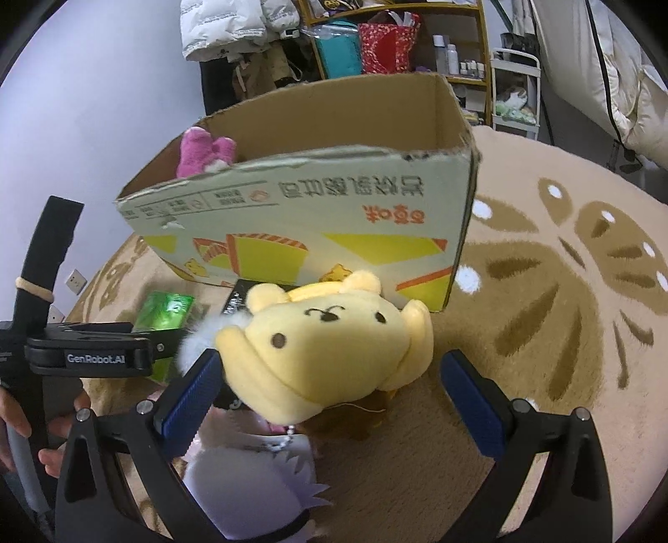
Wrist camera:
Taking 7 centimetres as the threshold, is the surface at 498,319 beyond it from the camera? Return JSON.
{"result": true}
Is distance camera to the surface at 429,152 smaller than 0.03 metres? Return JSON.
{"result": false}
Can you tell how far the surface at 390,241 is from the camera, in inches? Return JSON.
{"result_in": 4.5}
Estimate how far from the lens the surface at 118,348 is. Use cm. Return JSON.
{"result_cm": 9.5}
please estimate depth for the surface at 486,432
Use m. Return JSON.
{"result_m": 0.061}
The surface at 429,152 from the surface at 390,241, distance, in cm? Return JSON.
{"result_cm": 4.8}
